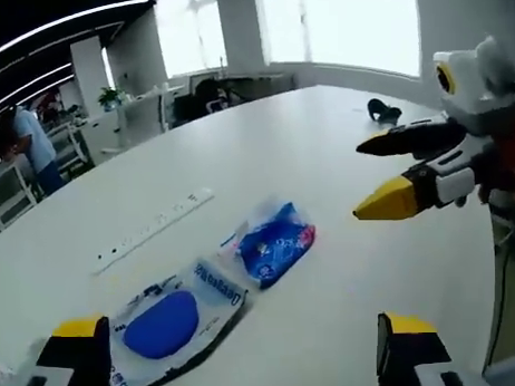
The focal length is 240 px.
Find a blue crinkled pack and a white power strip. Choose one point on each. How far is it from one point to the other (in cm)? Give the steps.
Blue crinkled pack: pixel (269, 250), depth ≈ 33.5 cm
White power strip: pixel (202, 195), depth ≈ 50.1 cm
Difference across the image ≈ 15.3 cm
Depth difference = 50.1 - 33.5 = 16.6 cm
Distance = √(difference across the image² + depth difference²) = √(15.3² + 16.6²) = 22.6 cm
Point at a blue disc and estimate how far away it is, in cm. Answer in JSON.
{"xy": [164, 328], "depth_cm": 25.9}
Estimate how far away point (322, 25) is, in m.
1.571
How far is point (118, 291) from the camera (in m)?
0.326
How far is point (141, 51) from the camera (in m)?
3.670
